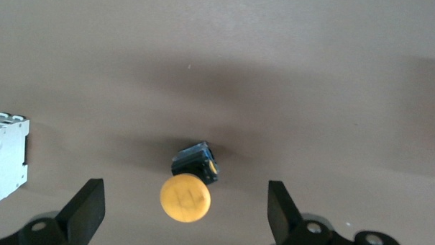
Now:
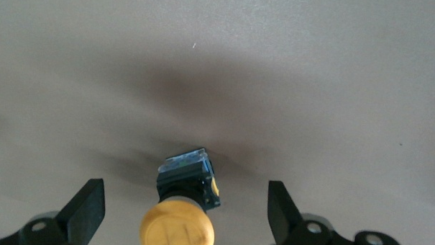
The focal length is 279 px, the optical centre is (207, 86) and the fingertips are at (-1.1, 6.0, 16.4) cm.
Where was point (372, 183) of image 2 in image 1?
[342, 159]
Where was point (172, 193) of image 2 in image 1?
[181, 171]
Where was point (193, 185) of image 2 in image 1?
[195, 166]
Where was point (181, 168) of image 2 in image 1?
[187, 156]
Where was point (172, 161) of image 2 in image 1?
[182, 152]
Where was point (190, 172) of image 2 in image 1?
[193, 158]
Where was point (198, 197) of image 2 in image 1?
[199, 174]
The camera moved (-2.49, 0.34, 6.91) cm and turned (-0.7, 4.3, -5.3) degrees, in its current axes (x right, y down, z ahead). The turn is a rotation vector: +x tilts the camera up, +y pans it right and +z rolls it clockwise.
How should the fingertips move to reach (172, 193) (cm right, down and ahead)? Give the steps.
Same point in image 1: (181, 171)
Lens distortion: small
Corrected for the turn = (181, 171) rotated by (0.7, -4.3, 5.3) degrees = (152, 164)
Shift in y = 164 - 193 = -29 px
Pixels from centre = 164 - 86 = 78 px
Depth = (focal length * move down - pixels from centre * move ahead) / shift = (279 * 0.34 - 78 * 6.91) / (-29) = (94.86 - 538.98) / (-29) = -444.12 / (-29) = 15.3 cm
Right of the camera = (x - centre x) * depth / focal length = (172 - 207) * 15.3 / 279 = -1.9 cm
Down from the camera = (y - centre y) * depth / focal length = (193 - 86) * 15.3 / 279 = 5.9 cm
From the fingertips = (right, down, depth) - fingertips = (-1.9, 5.9, 15.3) - (-1.1, 6.0, 16.4) = (-0.8, -0.1, -1.1) cm
Between the fingers? yes
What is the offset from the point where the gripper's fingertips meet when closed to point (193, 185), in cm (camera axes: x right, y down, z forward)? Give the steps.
Same point in image 1: (195, 166)
Lens distortion: small
Corrected for the turn = (195, 166) rotated by (0.7, -4.3, 5.3) degrees = (167, 160)
Shift in x = 167 - 193 = -26 px
Pixels from centre = 167 - 207 = -40 px
Depth = (focal length * move right - pixels from centre * move ahead) / shift = (279 * (-2.49) - (-40) * 6.91) / (-26) = (-694.71 - (-276.4)) / (-26) = -418.31 / (-26) = 16.1 cm
Right of the camera = (x - centre x) * depth / focal length = (193 - 207) * 16.1 / 279 = -0.8 cm
Down from the camera = (y - centre y) * depth / focal length = (185 - 86) * 16.1 / 279 = 5.7 cm
From the fingertips = (right, down, depth) - fingertips = (-0.8, 5.7, 16.1) - (-1.1, 6.0, 16.4) = (0.3, -0.3, -0.3) cm
Between the fingers? yes
